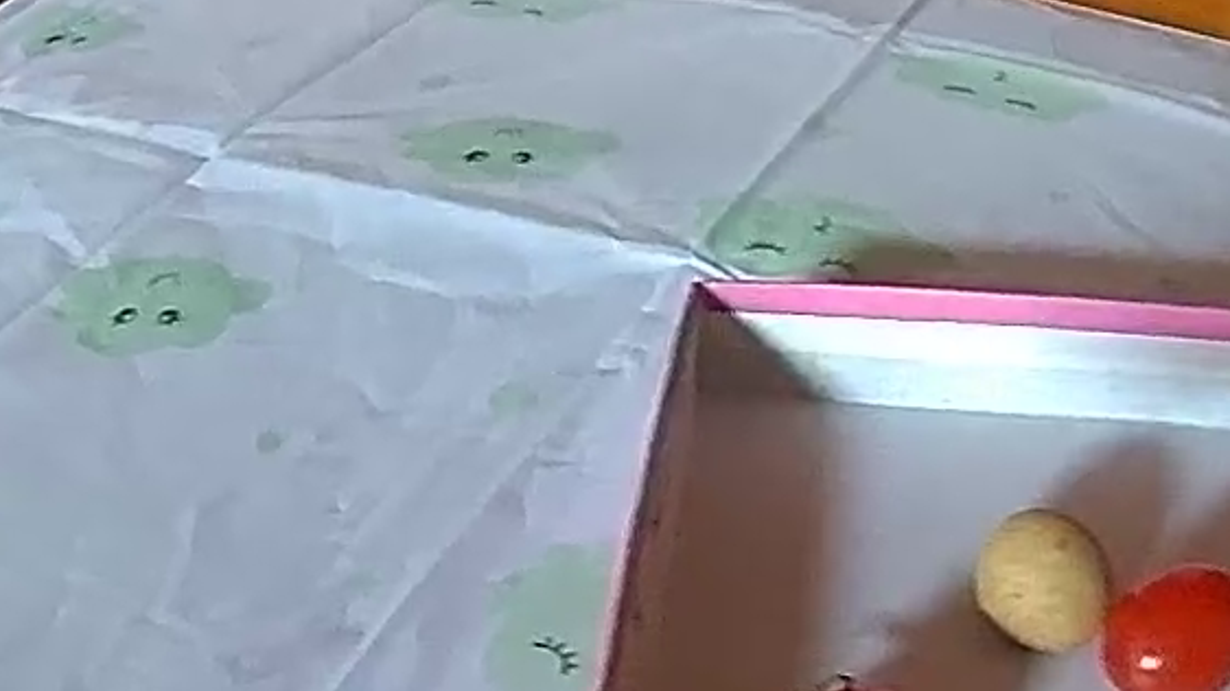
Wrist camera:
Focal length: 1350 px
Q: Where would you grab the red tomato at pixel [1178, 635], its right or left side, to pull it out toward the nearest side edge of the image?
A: right
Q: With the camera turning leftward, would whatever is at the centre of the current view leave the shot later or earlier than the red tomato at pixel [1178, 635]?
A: later
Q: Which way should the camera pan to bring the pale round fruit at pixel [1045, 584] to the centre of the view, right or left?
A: right
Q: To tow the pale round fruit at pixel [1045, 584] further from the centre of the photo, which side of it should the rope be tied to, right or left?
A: right
